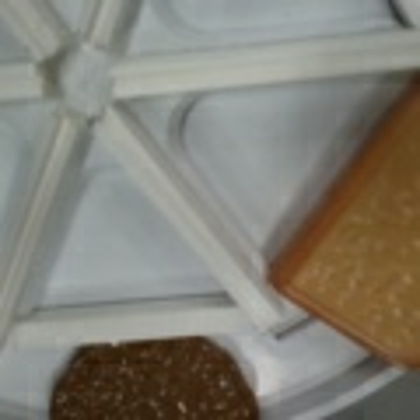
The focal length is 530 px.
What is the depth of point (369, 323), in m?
0.162
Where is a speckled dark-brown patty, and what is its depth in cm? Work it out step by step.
Pixel: (187, 379)
Opposite edges: (61, 379), (243, 379)
Apparent span = 243 - 61 = 182 px
Actual span ≈ 6.4 cm
Depth = focal length * actual span / apparent span = 530 * 6.4 / 182 = 18.6 cm
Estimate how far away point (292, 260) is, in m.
0.159
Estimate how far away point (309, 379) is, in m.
0.192
